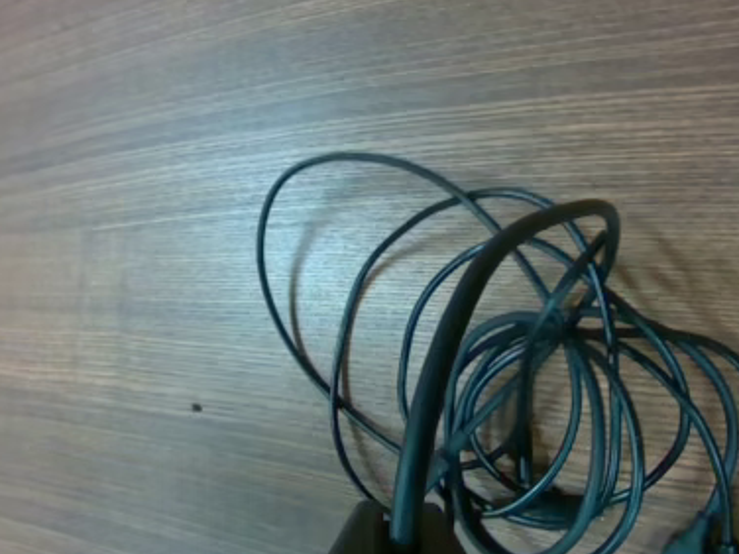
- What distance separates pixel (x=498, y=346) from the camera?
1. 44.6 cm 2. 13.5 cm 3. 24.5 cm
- 3
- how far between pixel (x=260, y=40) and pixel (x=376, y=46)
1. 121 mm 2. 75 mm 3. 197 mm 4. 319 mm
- 2
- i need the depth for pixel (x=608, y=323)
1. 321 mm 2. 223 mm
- 2
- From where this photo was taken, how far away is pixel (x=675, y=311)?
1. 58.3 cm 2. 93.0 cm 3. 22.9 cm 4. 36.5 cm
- 3
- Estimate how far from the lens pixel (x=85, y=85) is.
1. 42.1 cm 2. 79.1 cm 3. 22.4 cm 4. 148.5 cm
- 1
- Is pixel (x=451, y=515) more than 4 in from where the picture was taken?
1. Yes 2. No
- 1
